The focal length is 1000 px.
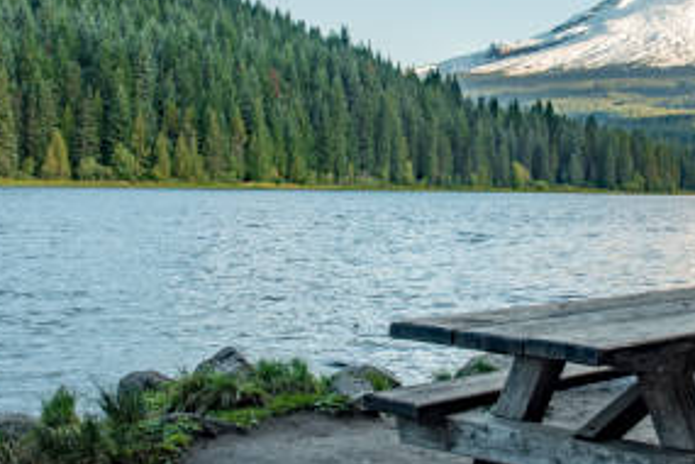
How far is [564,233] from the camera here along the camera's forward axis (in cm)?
5615

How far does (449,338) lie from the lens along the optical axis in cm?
573

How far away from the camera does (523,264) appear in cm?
3643

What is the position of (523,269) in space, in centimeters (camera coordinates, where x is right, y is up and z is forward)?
(615, -134, 3458)

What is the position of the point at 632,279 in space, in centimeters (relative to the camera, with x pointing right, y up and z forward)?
(930, -158, 3181)

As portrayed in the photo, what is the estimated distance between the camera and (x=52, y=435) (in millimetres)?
9516

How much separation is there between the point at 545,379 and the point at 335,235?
44.9 m

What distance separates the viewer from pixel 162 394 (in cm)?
1217

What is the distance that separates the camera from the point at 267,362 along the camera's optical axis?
42.5ft

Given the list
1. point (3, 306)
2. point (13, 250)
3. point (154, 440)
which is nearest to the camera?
point (154, 440)

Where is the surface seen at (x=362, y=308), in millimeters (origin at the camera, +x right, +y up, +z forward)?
(388, -1842, 24234)

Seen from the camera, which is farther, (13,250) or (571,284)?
(13,250)

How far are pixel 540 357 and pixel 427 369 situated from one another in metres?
10.3

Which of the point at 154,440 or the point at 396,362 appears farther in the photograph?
the point at 396,362

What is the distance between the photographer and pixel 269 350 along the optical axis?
18.9 metres

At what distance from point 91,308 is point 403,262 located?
48.0 ft

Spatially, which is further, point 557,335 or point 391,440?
point 391,440

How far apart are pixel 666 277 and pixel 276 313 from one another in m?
15.3

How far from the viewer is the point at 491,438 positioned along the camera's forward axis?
20.2 feet

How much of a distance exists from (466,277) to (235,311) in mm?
10066

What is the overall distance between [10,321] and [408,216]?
2106 inches

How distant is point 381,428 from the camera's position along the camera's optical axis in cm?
1082

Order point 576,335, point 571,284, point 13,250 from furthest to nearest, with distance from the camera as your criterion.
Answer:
point 13,250 → point 571,284 → point 576,335
